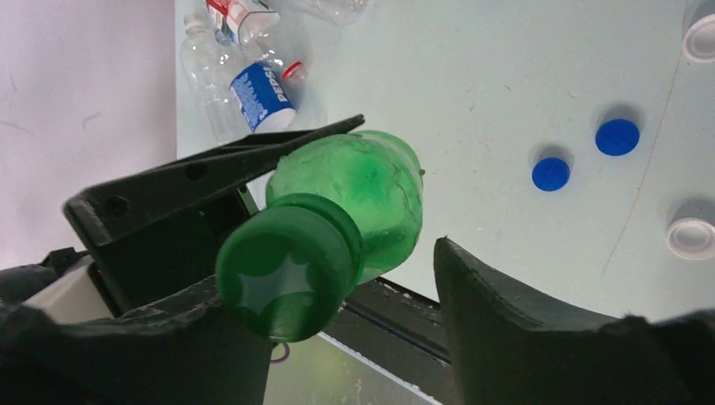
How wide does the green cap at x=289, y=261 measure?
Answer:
35 mm
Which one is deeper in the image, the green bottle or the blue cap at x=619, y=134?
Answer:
the blue cap
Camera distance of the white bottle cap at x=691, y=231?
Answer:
281 mm
